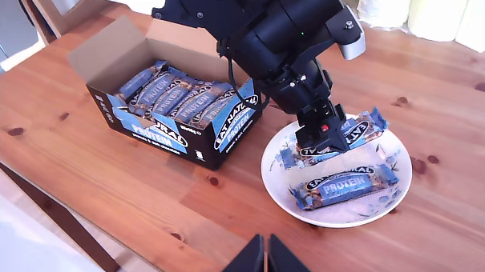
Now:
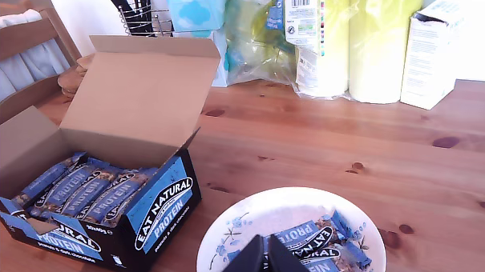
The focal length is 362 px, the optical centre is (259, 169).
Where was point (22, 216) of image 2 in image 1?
[126, 111]
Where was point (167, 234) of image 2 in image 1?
[235, 139]
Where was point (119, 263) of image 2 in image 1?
[200, 157]
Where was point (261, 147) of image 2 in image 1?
hidden
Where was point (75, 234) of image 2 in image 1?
[169, 130]
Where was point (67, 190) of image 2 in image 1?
[154, 93]
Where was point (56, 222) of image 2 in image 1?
[154, 119]
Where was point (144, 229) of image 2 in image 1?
[221, 133]
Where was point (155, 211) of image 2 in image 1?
[229, 120]
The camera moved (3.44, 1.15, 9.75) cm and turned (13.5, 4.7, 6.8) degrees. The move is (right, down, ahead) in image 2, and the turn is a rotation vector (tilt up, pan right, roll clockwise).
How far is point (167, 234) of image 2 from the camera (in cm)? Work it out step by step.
Match in image 1: (235, 139)
Lens distortion: small
Without the rotation = (235, 139) rotated by (-13.5, -4.7, -6.8) degrees = (206, 230)
Parallax in x = 206 − 167 = 39 px
Pixels from centre = 206 − 259 = -53 px
Depth = (focal length × move right − pixels from centre × move ahead) ÷ parallax = (362 × 3.44 − (-53) × 9.75) ÷ 39 = (1245.28 − (-516.75)) ÷ 39 = 1762.03 ÷ 39 = 45.2 cm
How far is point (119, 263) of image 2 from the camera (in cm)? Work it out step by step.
Match in image 1: (200, 157)
Lens distortion: small
Without the rotation = (200, 157) rotated by (-13.5, -4.7, -6.8) degrees = (171, 253)
Parallax in x = 171 − 119 = 52 px
Pixels from centre = 171 − 259 = -88 px
Depth = (focal length × move right − pixels from centre × move ahead) ÷ parallax = (362 × 3.44 − (-88) × 9.75) ÷ 52 = (1245.28 − (-858)) ÷ 52 = 2103.28 ÷ 52 = 40.4 cm
